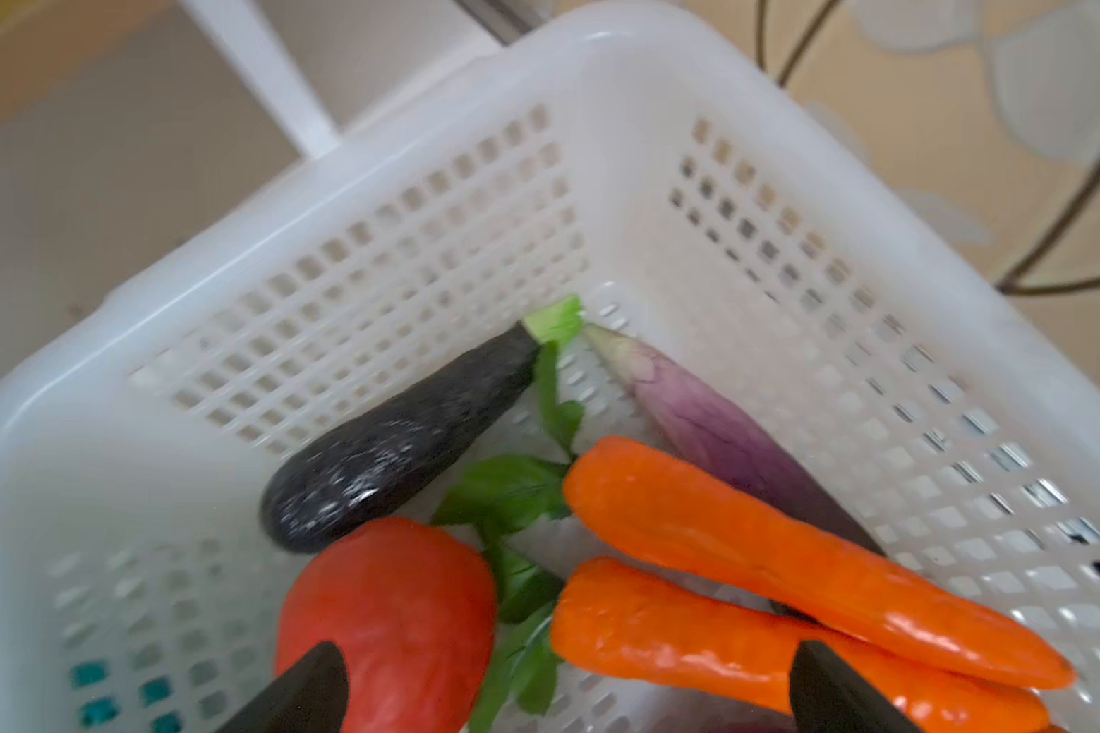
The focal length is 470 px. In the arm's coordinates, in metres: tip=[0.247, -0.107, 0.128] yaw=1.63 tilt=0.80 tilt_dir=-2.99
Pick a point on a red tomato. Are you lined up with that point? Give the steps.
Red tomato: at (391, 631)
Going straight down, the gripper lands at: (586, 629)
Error right in the picture ≈ -0.058 m
Error up in the picture ≈ 0.002 m
Picture right, in the arm's axes = (cos(yaw), sin(yaw)) = (cos(1.63), sin(1.63)) = (-0.059, 0.998)
Picture up, in the arm's axes = (-sin(yaw), cos(yaw)) = (-0.998, -0.059)
Move = error right × picture right + error up × picture up = -0.058 × (-0.059, 0.998) + 0.002 × (-0.998, -0.059) = (0.001, -0.058) m
Goal = tip + move = (0.247, -0.107) + (0.001, -0.058) = (0.248, -0.165) m
Distance to move = √(0.001² + (-0.058)²) = 0.058 m
Lined up (within 0.02 m)? 0.058 ≥ 0.02, so no
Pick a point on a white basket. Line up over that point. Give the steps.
White basket: at (391, 228)
Going straight down, the gripper lands at: (586, 629)
Error right in the picture ≈ -0.063 m
Error up in the picture ≈ 0.124 m
Picture right, in the arm's axes = (cos(yaw), sin(yaw)) = (cos(1.63), sin(1.63)) = (-0.059, 0.998)
Picture up, in the arm's axes = (-sin(yaw), cos(yaw)) = (-0.998, -0.059)
Move = error right × picture right + error up × picture up = -0.063 × (-0.059, 0.998) + 0.124 × (-0.998, -0.059) = (-0.120, -0.070) m
Goal = tip + move = (0.247, -0.107) + (-0.120, -0.070) = (0.127, -0.177) m
Distance to move = √((-0.120)² + (-0.070)²) = 0.139 m
Already lined up (within 0.02 m)? 0.139 ≥ 0.02, so no
